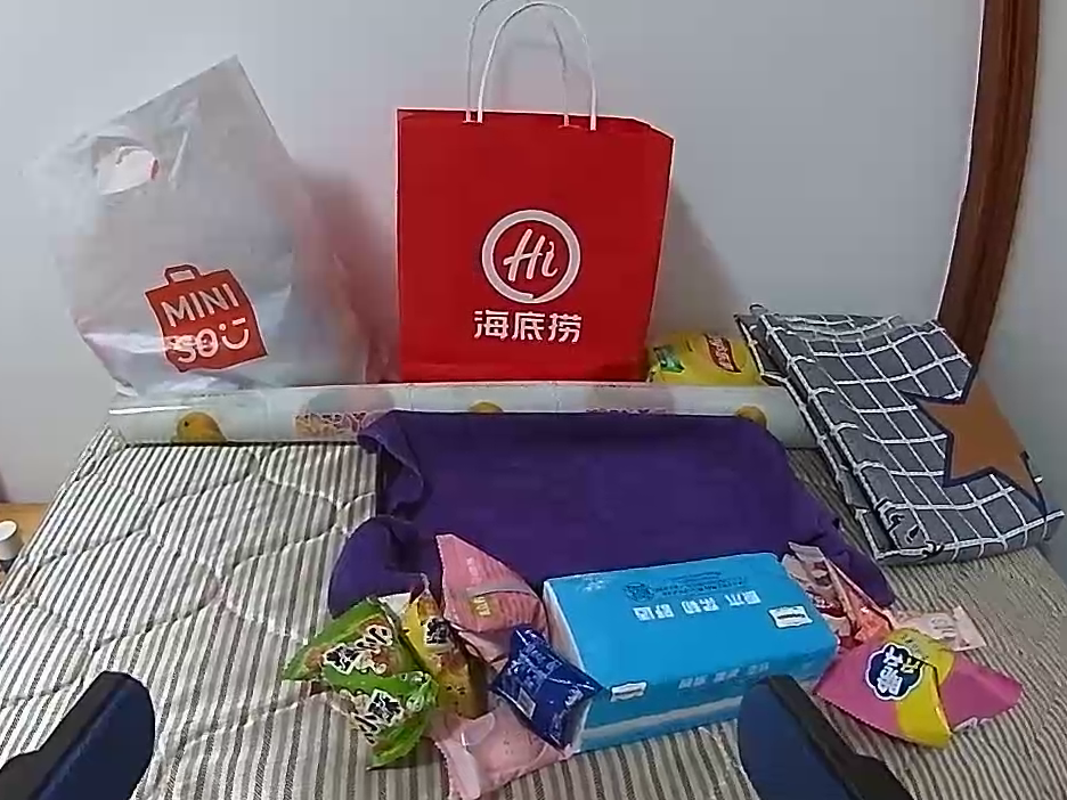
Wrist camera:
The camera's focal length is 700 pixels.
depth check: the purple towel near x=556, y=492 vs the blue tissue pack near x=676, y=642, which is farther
purple towel
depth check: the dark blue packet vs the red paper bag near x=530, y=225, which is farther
red paper bag
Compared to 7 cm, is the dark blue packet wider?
no
